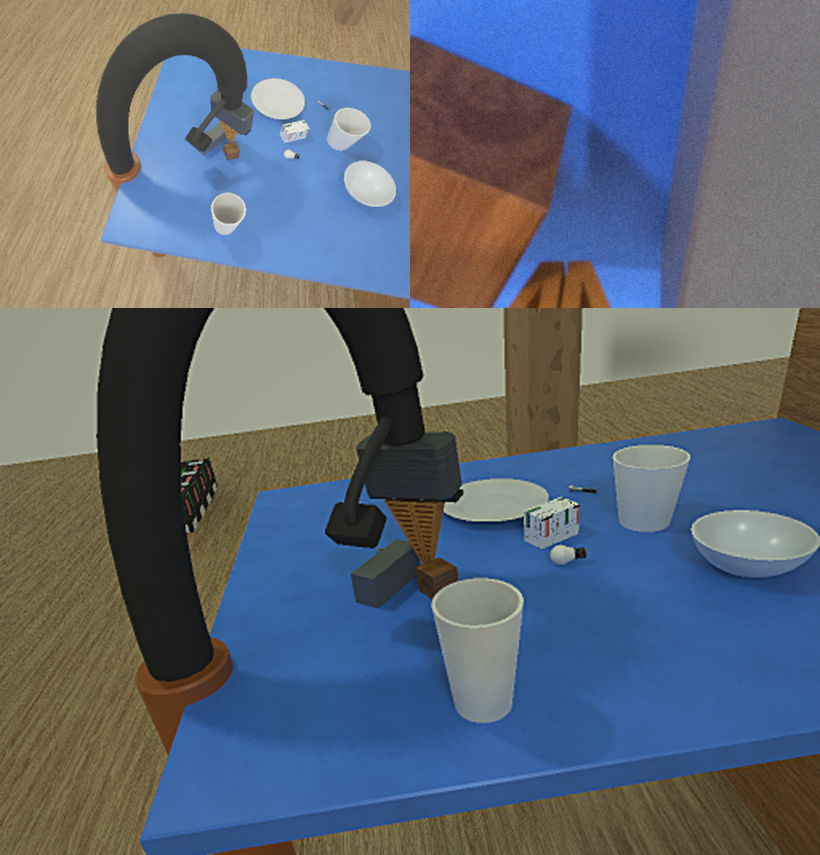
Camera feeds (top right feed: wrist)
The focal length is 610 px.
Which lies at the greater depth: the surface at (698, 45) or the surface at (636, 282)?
The surface at (636, 282).

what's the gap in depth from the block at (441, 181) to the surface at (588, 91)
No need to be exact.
3 centimetres.

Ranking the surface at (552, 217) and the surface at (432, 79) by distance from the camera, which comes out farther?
The surface at (552, 217).

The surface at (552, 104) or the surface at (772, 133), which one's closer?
The surface at (772, 133).

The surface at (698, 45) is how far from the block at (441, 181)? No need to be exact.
5 centimetres.

